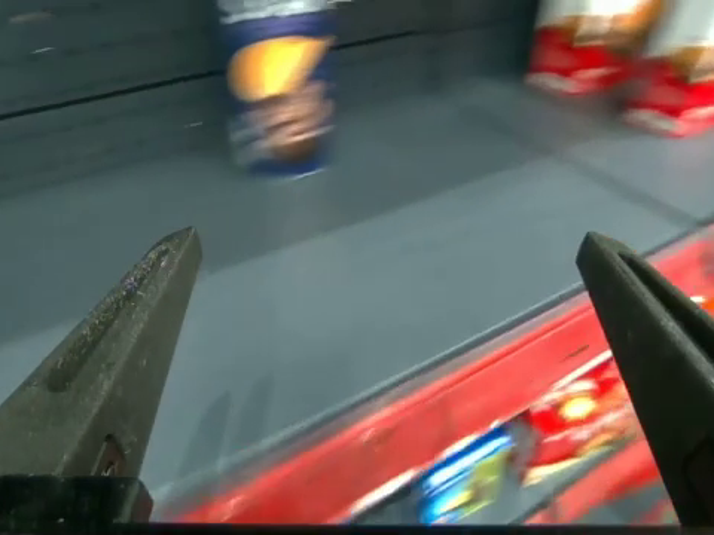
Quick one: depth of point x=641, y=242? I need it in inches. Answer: Roughly 13.5 in.
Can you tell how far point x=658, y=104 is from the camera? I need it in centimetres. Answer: That's 46.9 cm.
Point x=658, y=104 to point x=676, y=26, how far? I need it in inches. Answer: Straight line: 2.7 in.
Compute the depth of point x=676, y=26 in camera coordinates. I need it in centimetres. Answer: Somewhere near 42.9 cm.
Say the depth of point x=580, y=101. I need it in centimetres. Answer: About 51.7 cm.
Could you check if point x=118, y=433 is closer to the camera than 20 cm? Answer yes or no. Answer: yes
